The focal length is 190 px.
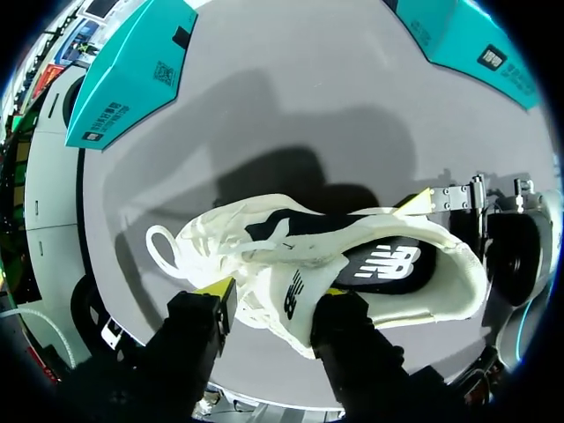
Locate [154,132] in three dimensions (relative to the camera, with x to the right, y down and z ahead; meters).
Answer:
(-0.216, -0.140, 0.265)

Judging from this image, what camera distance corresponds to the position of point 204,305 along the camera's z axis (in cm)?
8.0

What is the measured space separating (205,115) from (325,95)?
0.164 metres

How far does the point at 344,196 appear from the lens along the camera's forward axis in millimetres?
183

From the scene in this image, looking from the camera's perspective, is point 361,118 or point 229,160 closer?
point 361,118

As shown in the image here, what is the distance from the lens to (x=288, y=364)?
218mm

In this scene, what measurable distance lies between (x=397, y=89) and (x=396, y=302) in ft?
0.742

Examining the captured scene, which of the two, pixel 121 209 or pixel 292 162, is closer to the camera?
pixel 292 162

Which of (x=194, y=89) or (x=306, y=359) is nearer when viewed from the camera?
(x=306, y=359)

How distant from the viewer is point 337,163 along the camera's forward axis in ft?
0.597

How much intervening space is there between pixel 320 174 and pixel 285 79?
0.423 ft

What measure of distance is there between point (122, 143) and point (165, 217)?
249mm

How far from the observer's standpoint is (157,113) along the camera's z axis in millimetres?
263

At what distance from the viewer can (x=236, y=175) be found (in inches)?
8.60

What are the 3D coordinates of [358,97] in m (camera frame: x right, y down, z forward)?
(0.094, -0.127, 0.167)

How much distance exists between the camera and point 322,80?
0.177 meters

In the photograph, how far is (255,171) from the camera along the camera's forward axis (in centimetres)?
21.1
